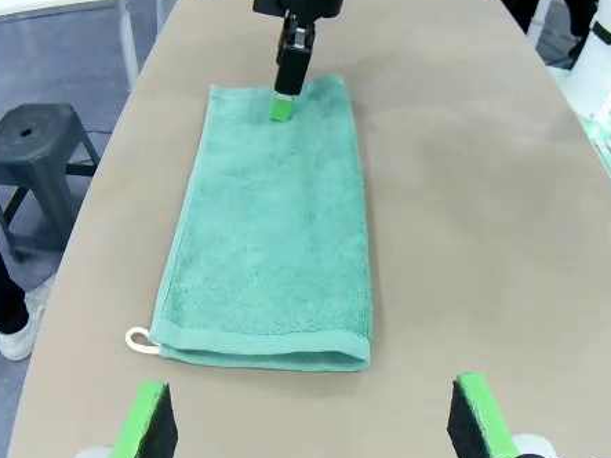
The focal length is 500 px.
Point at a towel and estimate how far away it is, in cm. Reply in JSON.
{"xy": [273, 232], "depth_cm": 45.3}
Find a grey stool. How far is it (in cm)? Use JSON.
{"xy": [32, 146], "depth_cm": 120.4}
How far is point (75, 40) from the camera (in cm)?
237.0
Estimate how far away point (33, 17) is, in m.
2.581
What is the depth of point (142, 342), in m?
0.379
